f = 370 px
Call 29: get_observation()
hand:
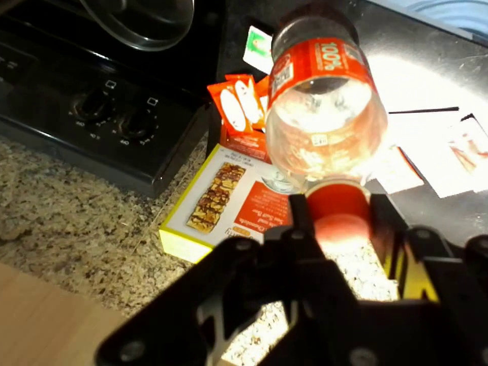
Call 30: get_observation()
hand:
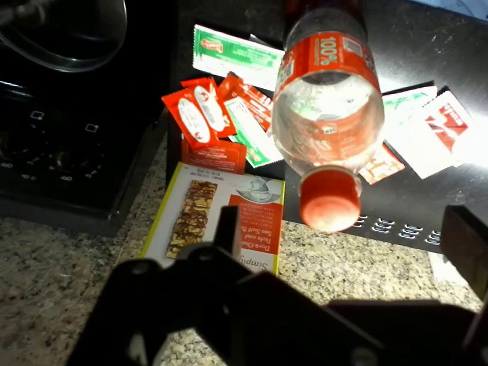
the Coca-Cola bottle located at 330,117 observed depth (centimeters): 23
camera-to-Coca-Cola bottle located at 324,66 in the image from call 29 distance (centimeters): 18
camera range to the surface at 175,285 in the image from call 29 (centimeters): 10
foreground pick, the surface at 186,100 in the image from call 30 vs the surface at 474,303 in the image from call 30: surface at 186,100 in the image from call 30
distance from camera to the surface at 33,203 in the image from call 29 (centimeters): 58
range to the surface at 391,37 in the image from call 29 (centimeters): 33
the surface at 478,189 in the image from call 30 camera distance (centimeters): 44
